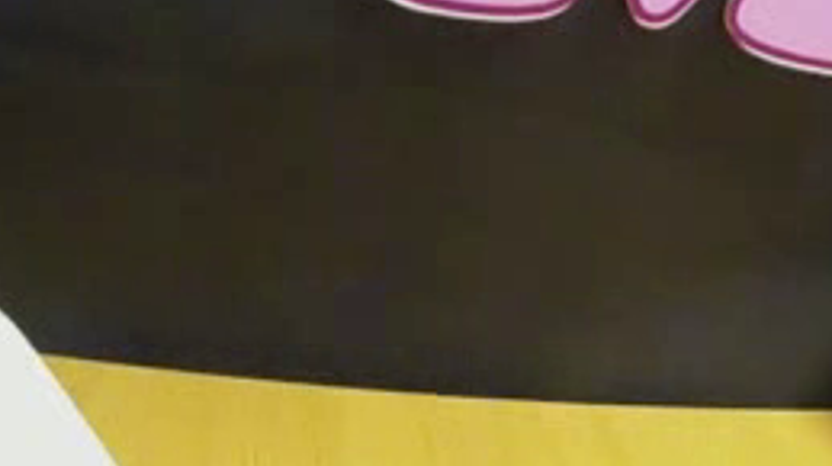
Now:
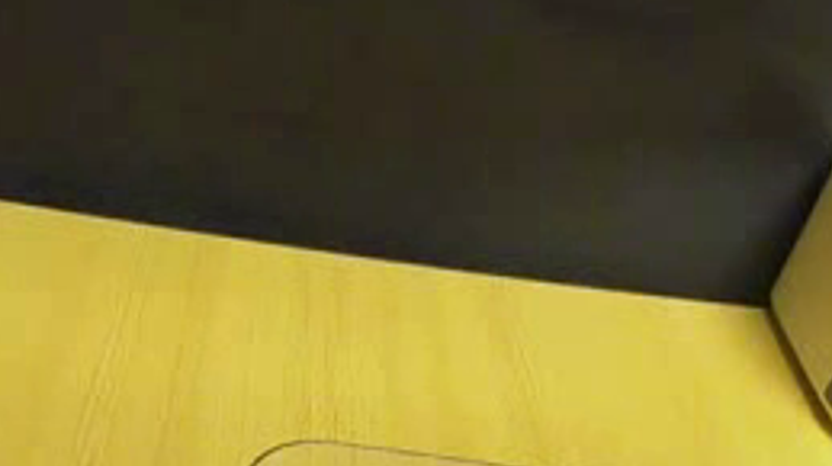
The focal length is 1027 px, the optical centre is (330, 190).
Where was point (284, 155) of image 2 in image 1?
[406, 297]
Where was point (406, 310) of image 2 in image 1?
[524, 440]
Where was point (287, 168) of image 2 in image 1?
[406, 309]
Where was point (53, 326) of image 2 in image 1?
out of view
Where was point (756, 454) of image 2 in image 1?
out of view
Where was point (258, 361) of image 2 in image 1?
out of view
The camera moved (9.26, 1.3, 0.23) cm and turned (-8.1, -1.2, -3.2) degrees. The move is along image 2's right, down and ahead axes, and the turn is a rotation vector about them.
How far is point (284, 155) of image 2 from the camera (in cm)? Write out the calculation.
Same point in image 1: (406, 297)
Lens distortion: too large to triangulate
Estimated depth ≈ 67.4 cm
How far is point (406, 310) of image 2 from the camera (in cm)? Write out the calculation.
Same point in image 1: (524, 440)
Lens distortion: too large to triangulate
Estimated depth ≈ 73.7 cm
